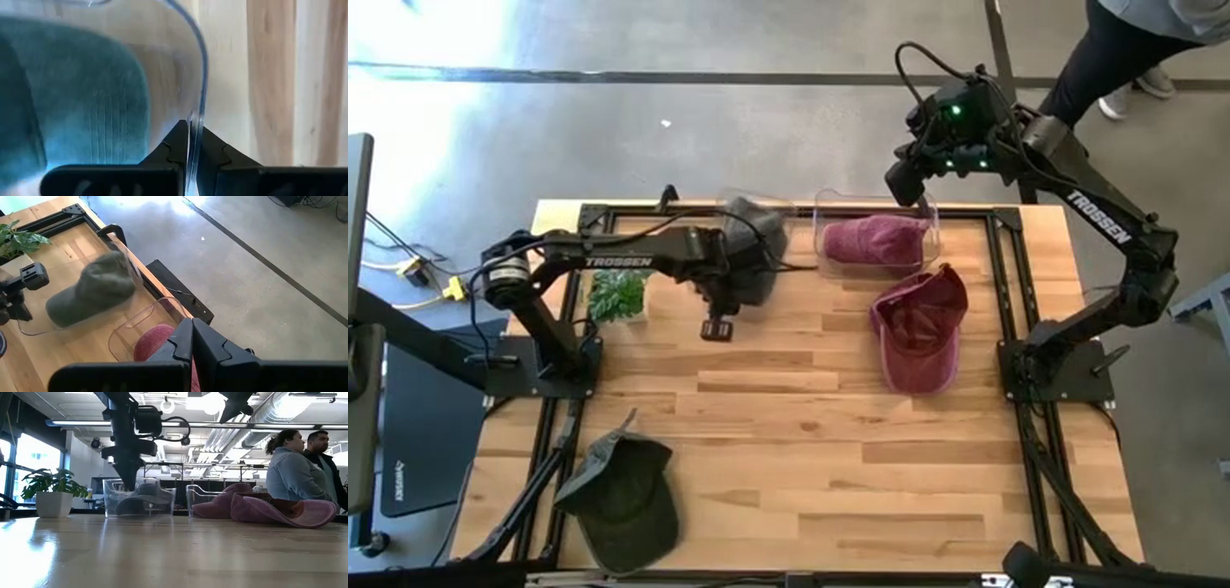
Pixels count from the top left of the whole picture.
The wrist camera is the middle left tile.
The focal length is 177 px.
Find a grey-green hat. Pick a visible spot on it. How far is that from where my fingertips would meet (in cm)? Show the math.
Where the fingertips would meet: pixel (193, 325), depth ≈ 10.9 cm
Grey-green hat: pixel (92, 291), depth ≈ 39.3 cm
Forward = object depth - fingertip depth = 39.3 - 10.9 = 28.4 cm
Right of the fingertips ≈ -19.7 cm
Down from the fingertips ≈ -2.7 cm
Straight-line distance = sqrt(forward^2 + right^2 + down^2) = sqrt(28.4^2 + (-19.7)^2 + (-2.7)^2) = 34.7 cm
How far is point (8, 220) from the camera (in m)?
0.600
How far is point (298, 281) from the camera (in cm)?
163.7
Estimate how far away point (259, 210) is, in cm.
211.0
